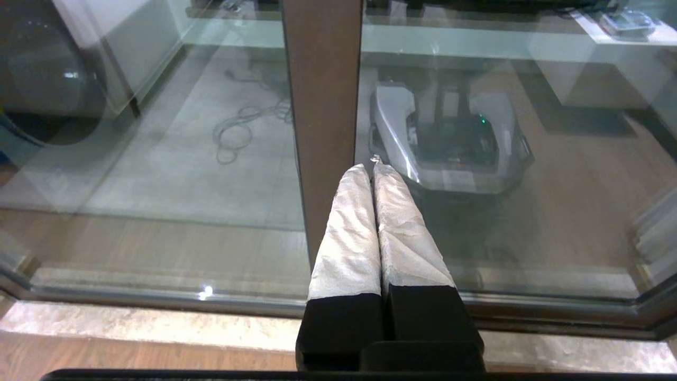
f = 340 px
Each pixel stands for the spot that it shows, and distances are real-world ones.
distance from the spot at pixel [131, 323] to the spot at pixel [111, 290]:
9 cm
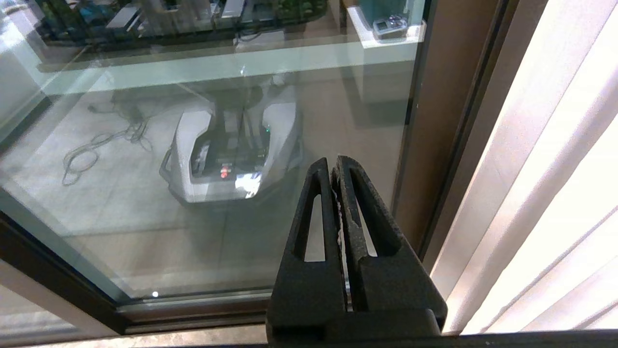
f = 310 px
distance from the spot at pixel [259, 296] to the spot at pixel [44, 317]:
72 cm
